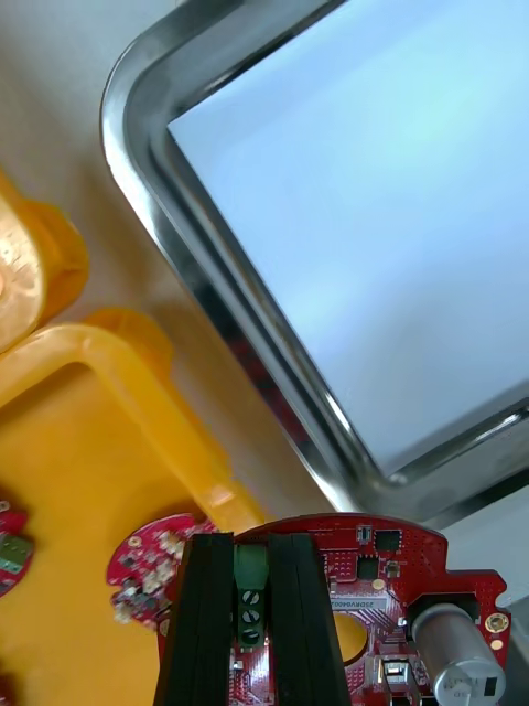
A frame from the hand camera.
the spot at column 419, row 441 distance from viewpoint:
237 millimetres
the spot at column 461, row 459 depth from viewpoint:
232 millimetres
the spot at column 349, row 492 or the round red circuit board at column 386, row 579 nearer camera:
The round red circuit board at column 386, row 579
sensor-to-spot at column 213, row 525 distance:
232 millimetres
